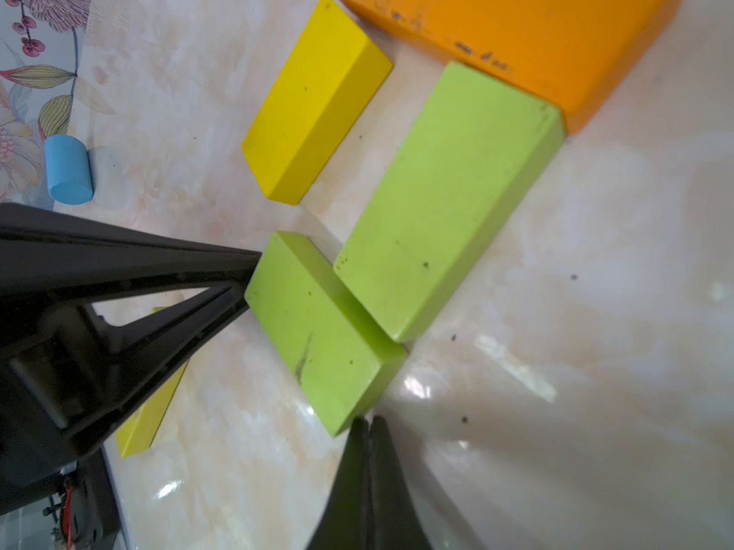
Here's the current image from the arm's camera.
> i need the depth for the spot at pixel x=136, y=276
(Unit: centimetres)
around 8.9 cm
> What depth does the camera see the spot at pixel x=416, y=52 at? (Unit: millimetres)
around 95 mm
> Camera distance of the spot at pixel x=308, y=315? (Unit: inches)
around 3.8 in
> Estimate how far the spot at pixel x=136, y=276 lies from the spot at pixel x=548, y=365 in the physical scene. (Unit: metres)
around 0.112 m
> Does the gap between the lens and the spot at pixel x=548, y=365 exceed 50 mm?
yes
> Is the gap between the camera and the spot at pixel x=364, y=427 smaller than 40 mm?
no
